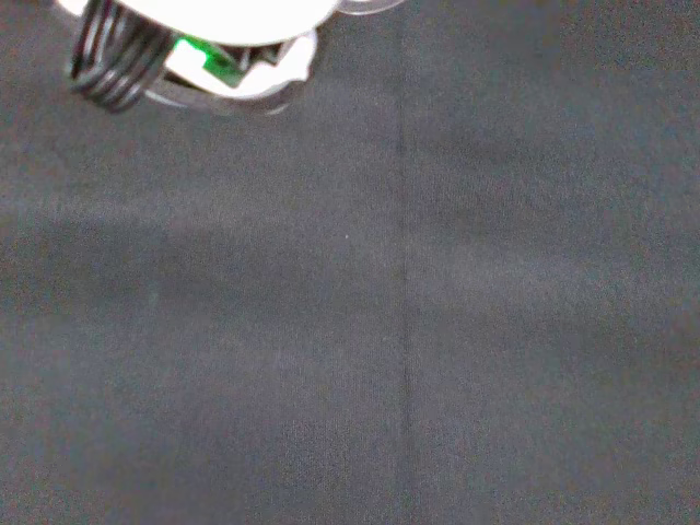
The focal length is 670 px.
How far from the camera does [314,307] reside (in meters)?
0.230

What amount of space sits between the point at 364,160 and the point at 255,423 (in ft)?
0.368

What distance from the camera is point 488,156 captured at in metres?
0.272

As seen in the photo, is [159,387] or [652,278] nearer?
[159,387]

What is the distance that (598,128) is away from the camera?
0.287 metres

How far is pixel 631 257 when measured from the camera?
0.257m

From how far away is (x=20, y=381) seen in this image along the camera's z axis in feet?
0.676

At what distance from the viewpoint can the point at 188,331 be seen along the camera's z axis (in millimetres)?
220

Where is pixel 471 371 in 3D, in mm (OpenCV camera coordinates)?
(40, 37, 226)

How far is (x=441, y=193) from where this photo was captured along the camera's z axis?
0.855ft

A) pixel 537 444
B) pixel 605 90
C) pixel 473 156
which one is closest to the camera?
pixel 537 444

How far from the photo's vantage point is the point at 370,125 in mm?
273

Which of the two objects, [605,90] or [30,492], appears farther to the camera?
[605,90]

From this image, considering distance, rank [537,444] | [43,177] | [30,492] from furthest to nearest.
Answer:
[43,177], [537,444], [30,492]

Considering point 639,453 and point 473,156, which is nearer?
point 639,453

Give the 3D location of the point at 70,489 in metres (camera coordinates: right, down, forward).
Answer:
(-0.081, 0.065, 0.193)

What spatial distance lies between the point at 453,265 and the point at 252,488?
4.12 inches

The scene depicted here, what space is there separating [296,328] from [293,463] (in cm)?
4.4

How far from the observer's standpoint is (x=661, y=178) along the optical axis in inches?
10.94

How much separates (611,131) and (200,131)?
172mm

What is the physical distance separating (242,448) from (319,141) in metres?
0.123

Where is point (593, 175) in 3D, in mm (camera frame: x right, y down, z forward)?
(98, -36, 274)
